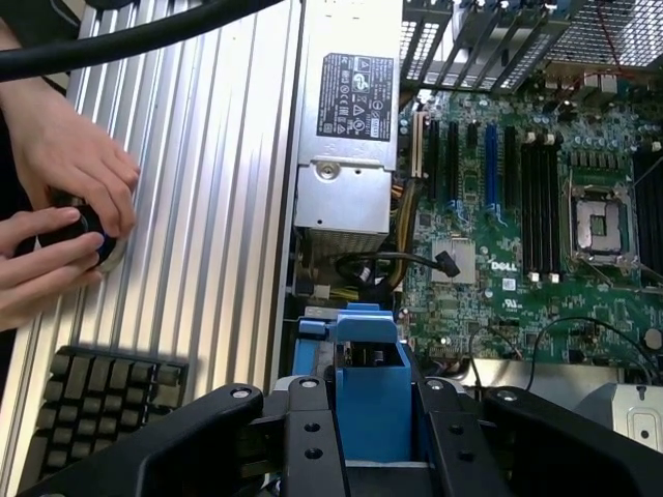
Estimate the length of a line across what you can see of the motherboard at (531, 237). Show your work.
Actual size: about 28.7 cm
Edge pixels: (531, 94), (531, 357)
Size in the image = 357 - 94 = 263 px
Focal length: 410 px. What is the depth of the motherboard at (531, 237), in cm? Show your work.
Depth = focal length * actual size / size in the image = 410 * 28.7 / 263 = 44.7 cm
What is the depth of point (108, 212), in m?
0.382
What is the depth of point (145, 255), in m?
0.432
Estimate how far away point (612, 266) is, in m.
0.418
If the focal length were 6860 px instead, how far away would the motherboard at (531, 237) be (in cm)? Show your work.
Depth = focal length * actual size / size in the image = 6860 * 28.7 / 263 = 748.6 cm
